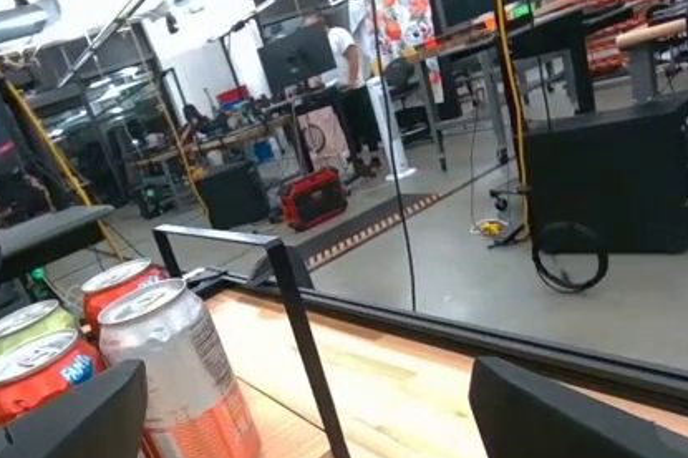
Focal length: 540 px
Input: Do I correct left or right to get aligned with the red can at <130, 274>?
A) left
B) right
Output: A)
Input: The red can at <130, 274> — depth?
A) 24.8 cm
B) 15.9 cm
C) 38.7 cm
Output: C)
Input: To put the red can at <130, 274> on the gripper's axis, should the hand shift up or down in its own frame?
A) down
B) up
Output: A)
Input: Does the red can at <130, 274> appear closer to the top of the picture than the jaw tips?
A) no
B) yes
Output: B)
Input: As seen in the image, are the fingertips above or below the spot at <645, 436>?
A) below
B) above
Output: B)
